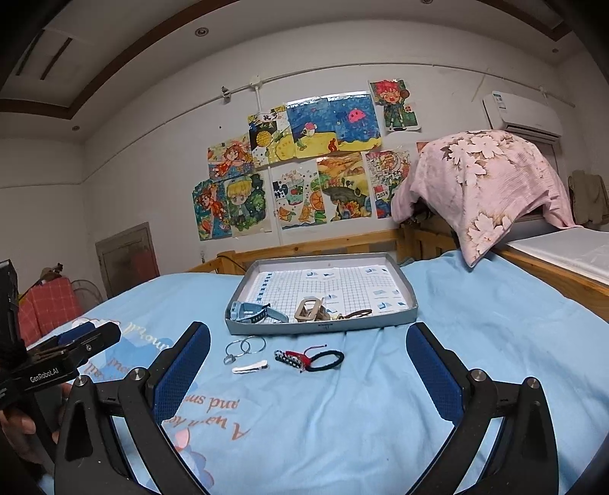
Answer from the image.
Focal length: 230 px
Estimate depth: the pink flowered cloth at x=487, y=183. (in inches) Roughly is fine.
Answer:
That's 17 inches.
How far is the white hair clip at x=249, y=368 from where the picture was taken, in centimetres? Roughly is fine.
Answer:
The depth is 32 centimetres.
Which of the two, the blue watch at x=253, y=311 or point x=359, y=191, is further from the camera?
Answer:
My answer is point x=359, y=191.
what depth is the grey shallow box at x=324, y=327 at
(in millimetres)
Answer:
380 millimetres, roughly.
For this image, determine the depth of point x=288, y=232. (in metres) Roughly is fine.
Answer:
1.33 metres or so.
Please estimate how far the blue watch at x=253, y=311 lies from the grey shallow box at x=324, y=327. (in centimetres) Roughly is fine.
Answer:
Roughly 15 centimetres.
